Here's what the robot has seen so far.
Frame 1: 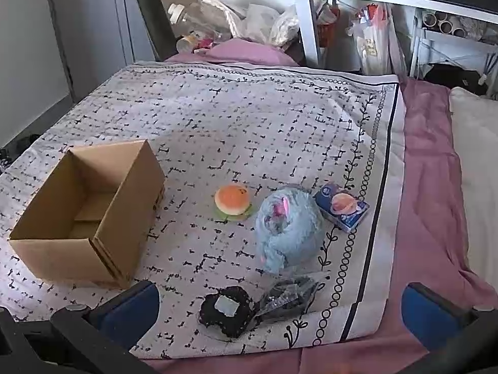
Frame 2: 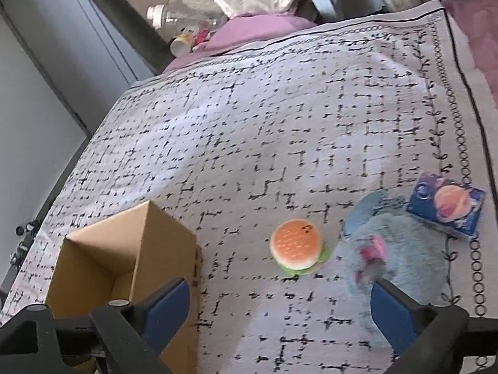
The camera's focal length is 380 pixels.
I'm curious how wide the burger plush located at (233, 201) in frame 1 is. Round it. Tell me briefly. Somewhere near 2 inches.
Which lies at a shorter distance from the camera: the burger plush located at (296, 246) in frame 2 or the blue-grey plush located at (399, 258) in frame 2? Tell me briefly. That's the blue-grey plush.
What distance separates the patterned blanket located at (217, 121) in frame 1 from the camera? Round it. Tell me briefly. Around 29 inches.
